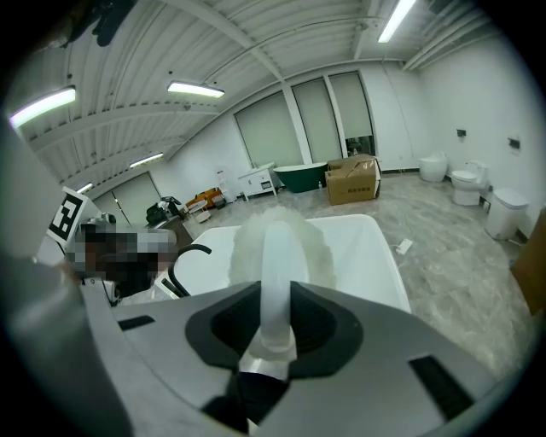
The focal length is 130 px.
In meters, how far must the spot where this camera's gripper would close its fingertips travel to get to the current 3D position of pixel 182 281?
1.218

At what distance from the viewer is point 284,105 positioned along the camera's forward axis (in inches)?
104.00

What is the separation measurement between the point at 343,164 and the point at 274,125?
85.25 inches

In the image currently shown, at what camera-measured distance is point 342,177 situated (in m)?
1.749

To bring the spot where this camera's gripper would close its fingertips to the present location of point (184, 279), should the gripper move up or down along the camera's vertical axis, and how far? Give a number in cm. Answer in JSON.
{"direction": "down", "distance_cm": 46.7}

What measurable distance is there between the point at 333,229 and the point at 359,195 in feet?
4.638

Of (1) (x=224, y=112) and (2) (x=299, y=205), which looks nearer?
(2) (x=299, y=205)

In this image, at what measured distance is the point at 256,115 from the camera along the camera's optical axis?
2.986m

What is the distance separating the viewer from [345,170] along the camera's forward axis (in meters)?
1.881

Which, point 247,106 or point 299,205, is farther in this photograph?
point 247,106

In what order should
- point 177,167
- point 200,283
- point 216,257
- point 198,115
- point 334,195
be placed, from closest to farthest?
point 200,283, point 216,257, point 334,195, point 198,115, point 177,167

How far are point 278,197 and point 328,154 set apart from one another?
173.3 cm

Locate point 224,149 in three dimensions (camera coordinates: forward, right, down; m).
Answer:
(3.693, -1.674, -2.246)

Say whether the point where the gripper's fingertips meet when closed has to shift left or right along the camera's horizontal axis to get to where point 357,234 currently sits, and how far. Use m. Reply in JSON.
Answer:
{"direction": "right", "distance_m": 0.513}

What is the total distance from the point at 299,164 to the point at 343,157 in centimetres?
114.6

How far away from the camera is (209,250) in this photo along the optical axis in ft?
1.628

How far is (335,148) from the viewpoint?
2.833 m

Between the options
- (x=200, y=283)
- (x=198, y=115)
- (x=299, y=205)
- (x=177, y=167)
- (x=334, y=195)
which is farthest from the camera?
(x=177, y=167)

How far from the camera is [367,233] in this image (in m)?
0.650

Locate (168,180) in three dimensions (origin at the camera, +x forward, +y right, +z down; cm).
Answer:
(469.2, -490.1, -176.2)

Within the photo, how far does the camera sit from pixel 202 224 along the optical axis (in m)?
3.432

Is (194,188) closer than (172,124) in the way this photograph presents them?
No

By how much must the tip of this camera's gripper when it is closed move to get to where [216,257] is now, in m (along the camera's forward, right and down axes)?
(1.113, -0.612, 0.336)

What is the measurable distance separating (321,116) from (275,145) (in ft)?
4.585

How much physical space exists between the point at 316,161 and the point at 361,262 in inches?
123.31

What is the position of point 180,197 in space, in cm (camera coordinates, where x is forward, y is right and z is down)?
(521.5, -454.9, -103.1)

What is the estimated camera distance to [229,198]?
14.237ft
